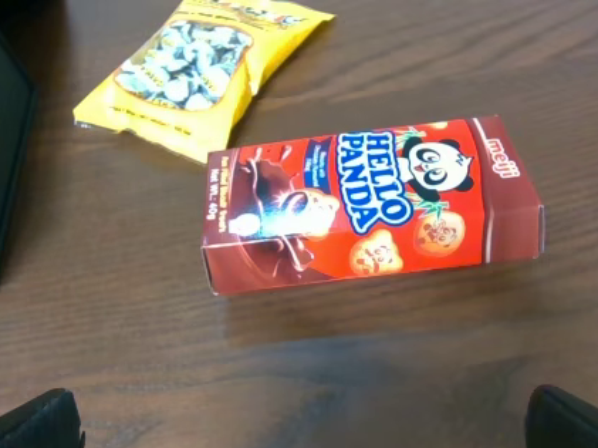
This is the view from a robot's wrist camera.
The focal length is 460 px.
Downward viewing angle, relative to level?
roughly 53 deg
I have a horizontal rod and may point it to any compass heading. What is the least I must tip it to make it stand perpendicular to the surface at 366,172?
roughly 88 deg
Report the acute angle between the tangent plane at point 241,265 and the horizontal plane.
roughly 67 deg
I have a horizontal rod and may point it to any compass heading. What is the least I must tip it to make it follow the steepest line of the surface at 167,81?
roughly 7 deg
